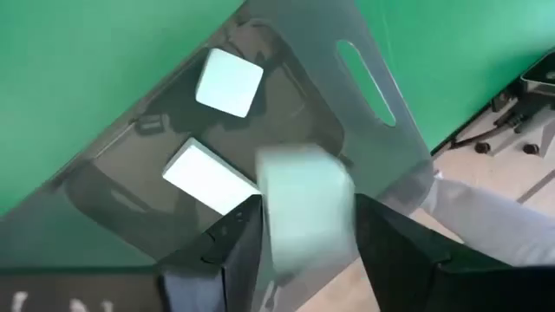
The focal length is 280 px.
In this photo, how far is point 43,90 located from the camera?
159 mm

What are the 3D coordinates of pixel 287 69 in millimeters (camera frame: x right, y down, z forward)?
(5, -63, 198)

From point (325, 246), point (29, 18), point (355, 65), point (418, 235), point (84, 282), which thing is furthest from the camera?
point (355, 65)

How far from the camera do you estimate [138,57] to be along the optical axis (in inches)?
6.57

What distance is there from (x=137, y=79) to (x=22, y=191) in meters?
0.103

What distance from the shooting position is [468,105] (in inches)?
10.21

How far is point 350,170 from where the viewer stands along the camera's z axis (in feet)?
0.811

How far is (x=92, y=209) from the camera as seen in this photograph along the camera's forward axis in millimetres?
195

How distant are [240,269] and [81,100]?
6.26 inches

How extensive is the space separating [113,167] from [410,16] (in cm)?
24.0

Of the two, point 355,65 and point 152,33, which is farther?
point 355,65

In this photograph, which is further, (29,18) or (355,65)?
(355,65)

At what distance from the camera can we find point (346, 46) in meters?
0.204

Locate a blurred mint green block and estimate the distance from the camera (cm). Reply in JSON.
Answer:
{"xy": [305, 208], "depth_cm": 9.3}

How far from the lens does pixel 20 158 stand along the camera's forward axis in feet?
0.549

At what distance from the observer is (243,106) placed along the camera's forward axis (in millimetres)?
171

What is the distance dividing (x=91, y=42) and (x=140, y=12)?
0.032m

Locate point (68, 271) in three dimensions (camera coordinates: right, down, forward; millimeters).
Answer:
(-27, 14, 35)

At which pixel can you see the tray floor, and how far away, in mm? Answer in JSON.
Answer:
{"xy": [286, 103], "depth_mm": 208}
